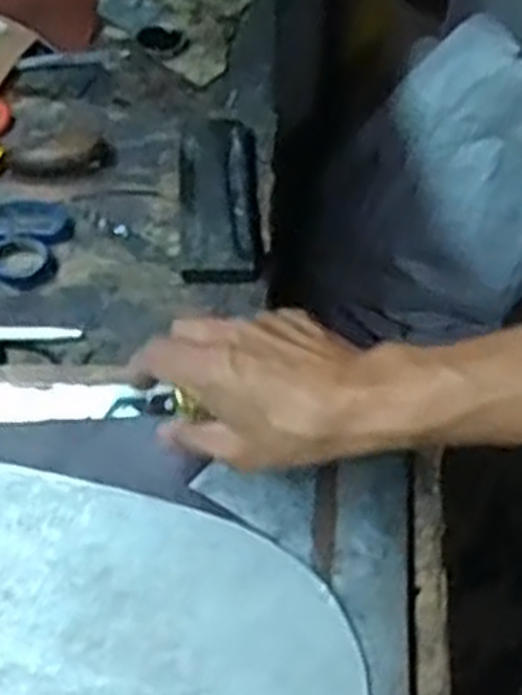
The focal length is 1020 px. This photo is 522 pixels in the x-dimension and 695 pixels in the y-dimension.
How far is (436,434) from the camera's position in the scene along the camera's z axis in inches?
19.01

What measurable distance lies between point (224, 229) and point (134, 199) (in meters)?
0.08

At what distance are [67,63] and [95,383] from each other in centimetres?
35.2

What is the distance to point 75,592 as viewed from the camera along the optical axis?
564 millimetres

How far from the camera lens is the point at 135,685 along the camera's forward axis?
0.53 m

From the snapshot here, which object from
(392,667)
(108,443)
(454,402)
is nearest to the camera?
(454,402)

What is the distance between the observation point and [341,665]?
0.53 meters

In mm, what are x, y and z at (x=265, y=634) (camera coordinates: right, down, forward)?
(3, 154, 540)

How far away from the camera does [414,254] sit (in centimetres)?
134.5

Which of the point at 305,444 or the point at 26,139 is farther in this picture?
the point at 26,139

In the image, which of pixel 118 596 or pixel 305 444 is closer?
pixel 305 444

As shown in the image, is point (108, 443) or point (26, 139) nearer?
point (108, 443)

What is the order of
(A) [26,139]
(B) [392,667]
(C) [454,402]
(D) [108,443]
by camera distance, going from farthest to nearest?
(A) [26,139] > (D) [108,443] > (B) [392,667] > (C) [454,402]

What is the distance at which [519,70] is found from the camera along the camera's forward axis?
114.1cm

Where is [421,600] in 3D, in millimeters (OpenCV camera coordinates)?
(90, 141, 554)

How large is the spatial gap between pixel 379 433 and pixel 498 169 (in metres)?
0.84

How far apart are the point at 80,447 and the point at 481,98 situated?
0.76 meters

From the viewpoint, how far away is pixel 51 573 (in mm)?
569

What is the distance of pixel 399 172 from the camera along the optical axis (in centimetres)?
130.5

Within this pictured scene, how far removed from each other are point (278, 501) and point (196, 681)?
110 mm

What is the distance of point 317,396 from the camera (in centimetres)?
49.9

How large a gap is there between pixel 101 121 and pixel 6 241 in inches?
5.44

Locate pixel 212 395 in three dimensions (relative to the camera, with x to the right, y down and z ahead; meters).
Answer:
(-0.024, 0.024, 0.514)
